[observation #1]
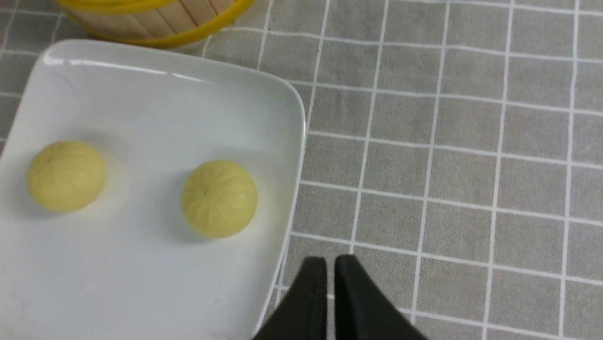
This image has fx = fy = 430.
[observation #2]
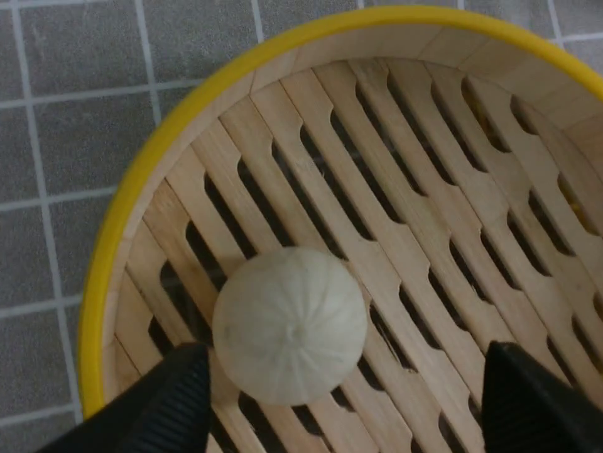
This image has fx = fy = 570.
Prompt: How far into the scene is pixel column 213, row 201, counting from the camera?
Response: 0.216 metres

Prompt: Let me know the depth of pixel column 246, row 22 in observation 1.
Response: 0.365 metres

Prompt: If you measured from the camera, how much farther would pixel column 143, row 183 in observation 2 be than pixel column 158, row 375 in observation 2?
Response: 0.077 metres

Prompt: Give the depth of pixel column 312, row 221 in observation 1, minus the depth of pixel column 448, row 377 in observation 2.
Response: 0.110 metres

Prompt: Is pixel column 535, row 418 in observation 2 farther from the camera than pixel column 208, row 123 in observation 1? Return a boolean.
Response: false

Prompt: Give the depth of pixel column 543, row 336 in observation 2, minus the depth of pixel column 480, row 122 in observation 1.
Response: -0.103 metres

